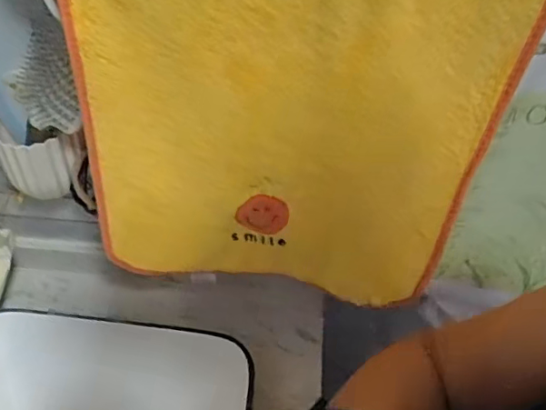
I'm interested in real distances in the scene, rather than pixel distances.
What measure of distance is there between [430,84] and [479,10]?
56 millimetres

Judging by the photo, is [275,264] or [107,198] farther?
[275,264]

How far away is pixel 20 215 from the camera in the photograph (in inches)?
24.66

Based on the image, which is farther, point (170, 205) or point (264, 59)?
point (170, 205)

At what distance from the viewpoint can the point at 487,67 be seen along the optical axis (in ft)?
1.26

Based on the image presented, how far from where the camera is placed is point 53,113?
0.45 metres

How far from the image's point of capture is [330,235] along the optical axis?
20.00 inches

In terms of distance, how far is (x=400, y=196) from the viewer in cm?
46.5

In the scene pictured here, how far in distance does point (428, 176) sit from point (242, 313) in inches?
11.20

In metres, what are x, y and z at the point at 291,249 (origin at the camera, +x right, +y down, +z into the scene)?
(0.016, 0.044, 0.528)

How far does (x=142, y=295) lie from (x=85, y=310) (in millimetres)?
72

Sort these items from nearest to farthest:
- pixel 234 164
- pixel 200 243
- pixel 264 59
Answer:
pixel 264 59
pixel 234 164
pixel 200 243

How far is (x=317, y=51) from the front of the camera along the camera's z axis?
38.4 cm

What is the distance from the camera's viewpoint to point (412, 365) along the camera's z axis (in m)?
0.39

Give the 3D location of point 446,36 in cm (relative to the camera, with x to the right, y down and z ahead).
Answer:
(11.0, -10.8, 36.9)

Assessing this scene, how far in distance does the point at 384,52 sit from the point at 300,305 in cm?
34.8

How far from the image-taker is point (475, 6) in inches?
13.96

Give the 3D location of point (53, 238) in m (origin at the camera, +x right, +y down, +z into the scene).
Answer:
(-0.275, 0.042, 0.644)

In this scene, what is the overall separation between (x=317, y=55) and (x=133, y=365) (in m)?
0.38

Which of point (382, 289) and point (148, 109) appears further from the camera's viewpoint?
point (382, 289)

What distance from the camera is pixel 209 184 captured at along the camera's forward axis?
47.7 centimetres

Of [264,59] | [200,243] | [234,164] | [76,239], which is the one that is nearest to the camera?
[264,59]

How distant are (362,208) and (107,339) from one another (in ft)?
1.01
